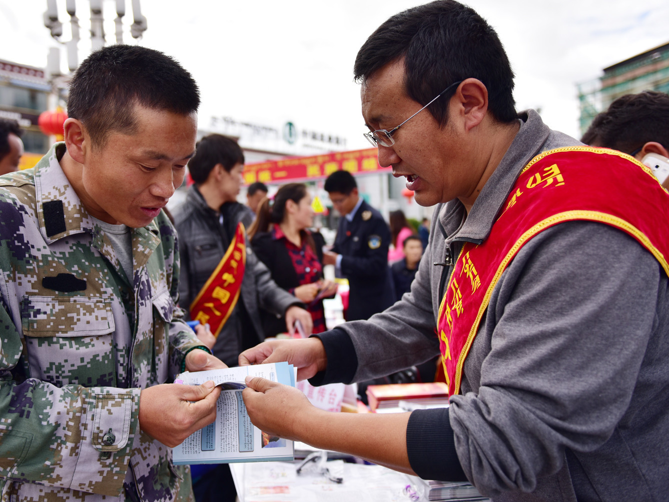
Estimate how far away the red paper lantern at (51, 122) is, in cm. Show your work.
Edge pixels: (38, 118), (68, 118)
True size ≈ 21.5 cm
Size in the image = 68 − 38 = 30 px
Focal length ≈ 460 px
Depth = focal length × true size / size in the image = 460 × 21.5 / 30 = 329.7 cm
